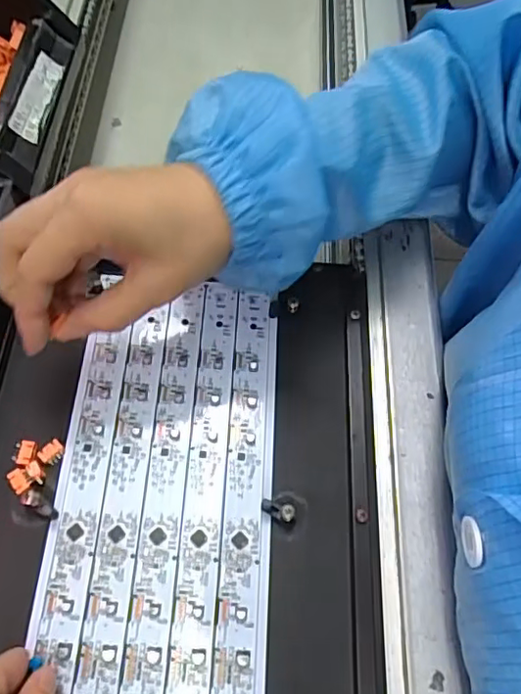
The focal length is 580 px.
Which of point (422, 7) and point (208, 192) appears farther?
point (422, 7)

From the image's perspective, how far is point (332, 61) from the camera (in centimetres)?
88.2

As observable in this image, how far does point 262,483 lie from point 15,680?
5.87 inches

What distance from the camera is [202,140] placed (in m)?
0.292

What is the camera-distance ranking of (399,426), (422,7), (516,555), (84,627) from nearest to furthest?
(516,555), (84,627), (399,426), (422,7)

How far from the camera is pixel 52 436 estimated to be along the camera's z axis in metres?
0.345

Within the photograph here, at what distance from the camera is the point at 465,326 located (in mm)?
363

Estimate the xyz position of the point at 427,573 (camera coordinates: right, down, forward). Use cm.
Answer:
(8.9, 12.0, 31.7)

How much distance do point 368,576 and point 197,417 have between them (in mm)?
130

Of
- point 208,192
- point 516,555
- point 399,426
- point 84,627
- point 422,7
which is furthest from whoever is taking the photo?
point 422,7

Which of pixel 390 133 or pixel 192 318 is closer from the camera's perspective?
pixel 390 133

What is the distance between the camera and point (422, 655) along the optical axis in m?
0.303

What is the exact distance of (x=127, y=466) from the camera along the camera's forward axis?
34.1 cm

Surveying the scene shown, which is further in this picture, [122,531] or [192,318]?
[192,318]

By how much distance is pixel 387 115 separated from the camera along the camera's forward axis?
0.303m

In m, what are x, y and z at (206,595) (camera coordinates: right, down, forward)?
(-0.029, 0.130, 0.316)

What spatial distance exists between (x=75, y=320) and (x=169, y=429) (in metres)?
0.095

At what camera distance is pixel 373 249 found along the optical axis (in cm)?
40.6

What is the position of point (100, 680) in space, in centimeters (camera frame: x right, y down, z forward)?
(-7.8, 16.3, 29.7)

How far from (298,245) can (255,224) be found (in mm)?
25

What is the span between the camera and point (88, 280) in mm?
305

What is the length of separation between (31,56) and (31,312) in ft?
0.660

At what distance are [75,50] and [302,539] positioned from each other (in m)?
0.362
